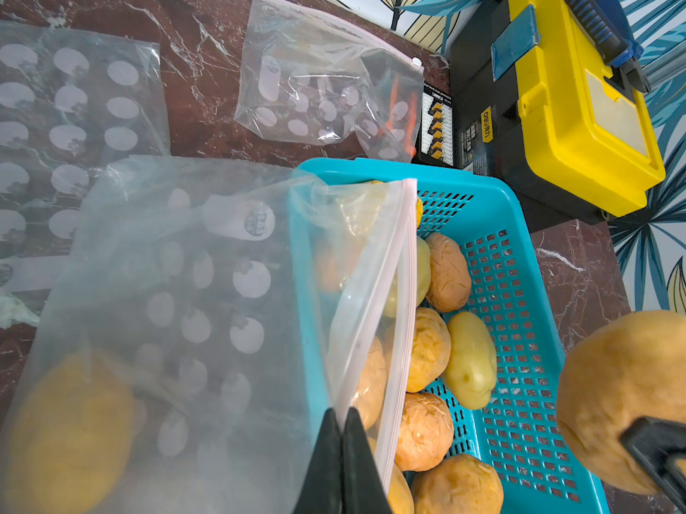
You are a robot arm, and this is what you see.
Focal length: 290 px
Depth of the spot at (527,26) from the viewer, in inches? 13.7 in
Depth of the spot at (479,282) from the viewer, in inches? 13.9 in
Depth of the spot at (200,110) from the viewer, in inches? 12.2 in
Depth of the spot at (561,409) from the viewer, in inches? 6.7 in
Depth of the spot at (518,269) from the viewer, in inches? 12.4 in
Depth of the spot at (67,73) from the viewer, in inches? 10.5 in
